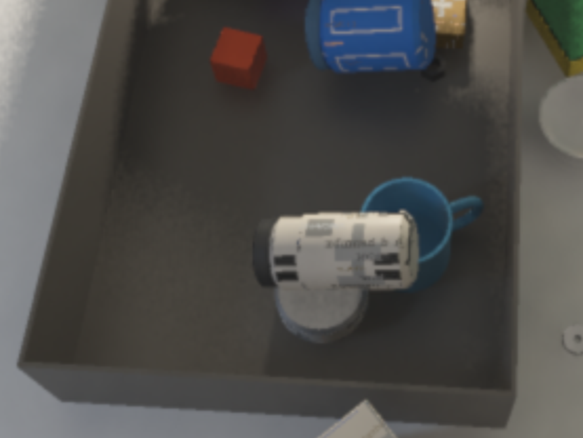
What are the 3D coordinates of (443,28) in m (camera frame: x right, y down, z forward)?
(0.157, -0.198, 1.072)

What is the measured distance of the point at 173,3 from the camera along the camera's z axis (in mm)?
1154

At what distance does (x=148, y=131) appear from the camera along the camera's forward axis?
109.5 cm

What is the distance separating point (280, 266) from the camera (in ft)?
2.926

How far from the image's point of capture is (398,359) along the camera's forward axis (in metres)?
0.974

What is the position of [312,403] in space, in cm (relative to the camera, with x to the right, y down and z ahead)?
(2.0, 15.5, 91.5)

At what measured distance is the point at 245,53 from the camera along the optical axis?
1.070 m

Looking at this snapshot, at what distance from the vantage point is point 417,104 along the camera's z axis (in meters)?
1.074

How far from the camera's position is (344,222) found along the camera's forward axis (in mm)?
887

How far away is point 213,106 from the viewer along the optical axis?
109.9 centimetres

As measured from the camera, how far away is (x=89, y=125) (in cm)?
99.2

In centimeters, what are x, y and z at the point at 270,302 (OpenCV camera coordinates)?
(-1.8, 7.7, 100.9)
